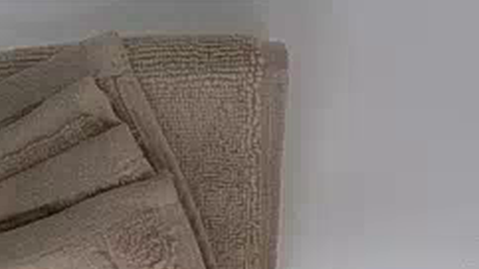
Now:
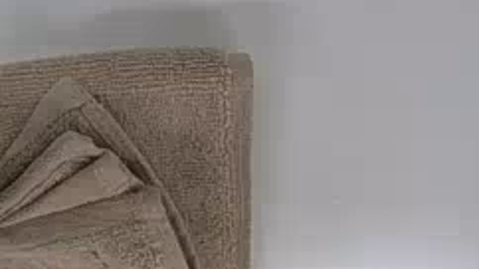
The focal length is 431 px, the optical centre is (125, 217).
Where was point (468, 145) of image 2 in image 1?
out of view
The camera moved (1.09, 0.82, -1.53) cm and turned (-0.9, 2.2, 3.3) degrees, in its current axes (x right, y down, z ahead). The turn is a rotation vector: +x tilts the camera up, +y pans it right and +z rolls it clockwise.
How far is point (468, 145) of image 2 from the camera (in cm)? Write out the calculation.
In image 1: out of view, so can't triangulate
Depth ≈ 20.5 cm
